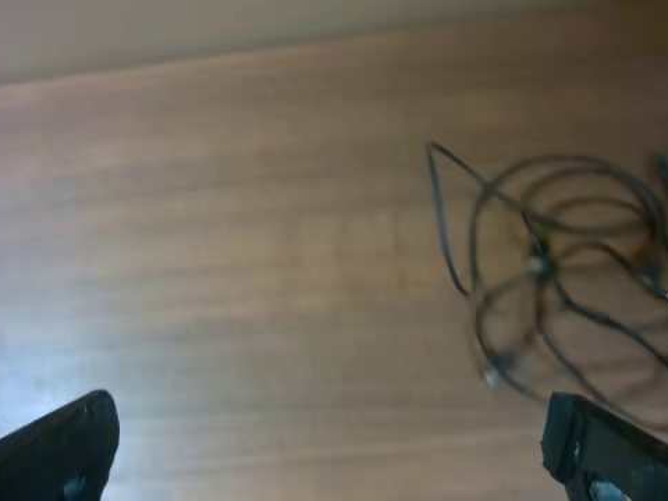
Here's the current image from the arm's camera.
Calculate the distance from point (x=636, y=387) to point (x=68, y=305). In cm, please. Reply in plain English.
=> As the crow flies, point (x=636, y=387) to point (x=68, y=305) is 50.1 cm.
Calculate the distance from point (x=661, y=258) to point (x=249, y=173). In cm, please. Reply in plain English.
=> As the crow flies, point (x=661, y=258) to point (x=249, y=173) is 41.3 cm.
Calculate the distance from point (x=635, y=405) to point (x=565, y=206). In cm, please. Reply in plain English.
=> As the crow flies, point (x=635, y=405) to point (x=565, y=206) is 19.1 cm.
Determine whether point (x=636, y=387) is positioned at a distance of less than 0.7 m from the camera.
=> yes
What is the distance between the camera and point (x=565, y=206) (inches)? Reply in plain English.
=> The camera sees point (x=565, y=206) at a depth of 17.4 in.
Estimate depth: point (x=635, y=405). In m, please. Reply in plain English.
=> Point (x=635, y=405) lies at roughly 0.344 m from the camera.
